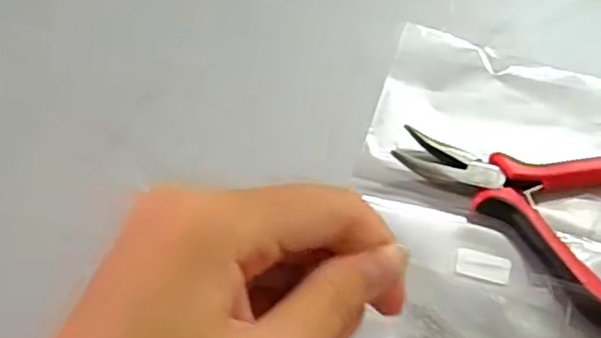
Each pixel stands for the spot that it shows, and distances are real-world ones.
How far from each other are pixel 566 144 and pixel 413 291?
9.5 centimetres

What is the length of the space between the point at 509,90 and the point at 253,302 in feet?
0.553

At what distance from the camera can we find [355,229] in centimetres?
18.5

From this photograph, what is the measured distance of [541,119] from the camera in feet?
0.932

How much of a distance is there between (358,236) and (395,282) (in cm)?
2.1

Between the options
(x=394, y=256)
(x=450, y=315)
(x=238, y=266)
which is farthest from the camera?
(x=450, y=315)

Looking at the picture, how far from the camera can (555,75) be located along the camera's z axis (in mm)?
289

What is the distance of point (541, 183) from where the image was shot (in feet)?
0.849

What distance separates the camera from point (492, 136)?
0.929 feet

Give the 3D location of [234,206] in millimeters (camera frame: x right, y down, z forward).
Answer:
(-16, 9, 168)

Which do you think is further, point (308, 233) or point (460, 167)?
point (460, 167)

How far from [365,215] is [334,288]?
0.073 ft

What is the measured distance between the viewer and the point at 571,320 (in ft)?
0.791

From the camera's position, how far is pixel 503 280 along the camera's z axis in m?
0.248

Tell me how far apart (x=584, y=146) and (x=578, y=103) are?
20mm

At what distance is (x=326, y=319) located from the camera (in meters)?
0.174

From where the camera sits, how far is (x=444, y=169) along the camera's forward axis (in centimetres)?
26.3

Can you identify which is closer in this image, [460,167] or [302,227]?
[302,227]

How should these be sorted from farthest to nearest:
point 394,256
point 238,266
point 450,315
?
point 450,315 → point 394,256 → point 238,266

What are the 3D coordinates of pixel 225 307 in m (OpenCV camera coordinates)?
(-0.018, 0.033, 0.162)

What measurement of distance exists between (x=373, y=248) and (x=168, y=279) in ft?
0.194

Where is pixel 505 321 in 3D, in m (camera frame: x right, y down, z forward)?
(0.074, 0.055, 0.239)
